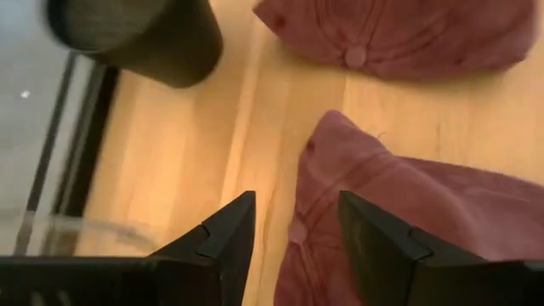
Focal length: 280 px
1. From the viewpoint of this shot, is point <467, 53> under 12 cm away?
no
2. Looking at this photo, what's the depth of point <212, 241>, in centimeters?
6.5 cm, roughly.
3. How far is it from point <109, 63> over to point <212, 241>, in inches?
That's roughly 7.6 in.
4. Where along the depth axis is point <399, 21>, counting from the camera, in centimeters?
Roughly 22.0 cm.
